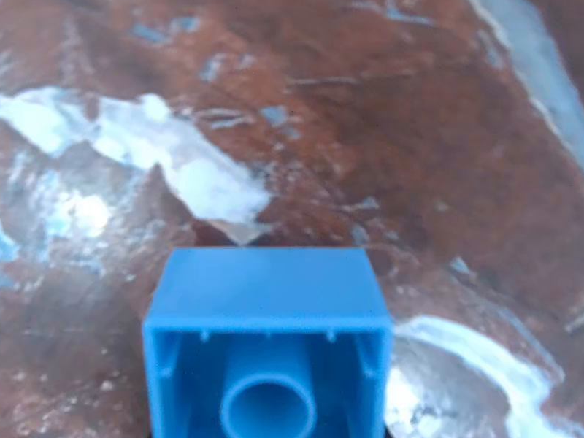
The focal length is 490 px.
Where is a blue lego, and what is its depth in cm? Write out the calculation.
Location: (267, 325)
Endpoints: (152, 424), (383, 424)
Span in pixels = 383 − 152 = 231 px
Actual span ≈ 3.2 cm
Depth = focal length × actual span / span in pixels = 490 × 3.2 / 231 = 6.8 cm
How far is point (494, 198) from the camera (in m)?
0.083
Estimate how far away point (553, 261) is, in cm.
8.6
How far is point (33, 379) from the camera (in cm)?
9.3
